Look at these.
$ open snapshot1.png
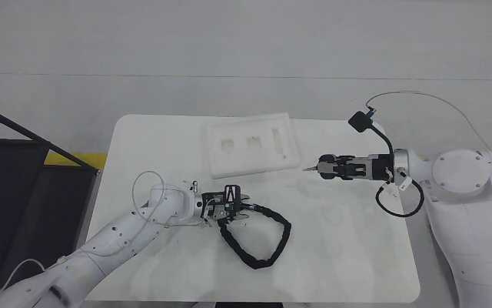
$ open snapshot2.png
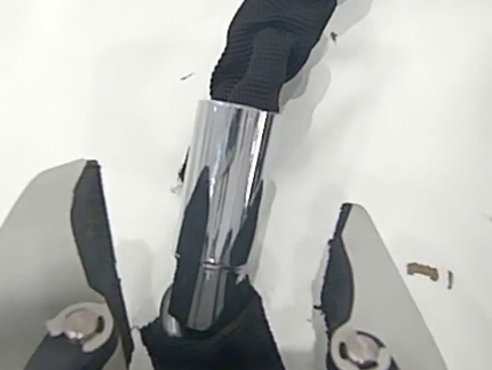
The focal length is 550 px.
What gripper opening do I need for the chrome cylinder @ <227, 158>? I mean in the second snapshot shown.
about 1.6 cm
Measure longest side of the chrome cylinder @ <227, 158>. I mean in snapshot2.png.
about 5.0 cm
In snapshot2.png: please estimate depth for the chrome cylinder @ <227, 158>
about 11.5 cm
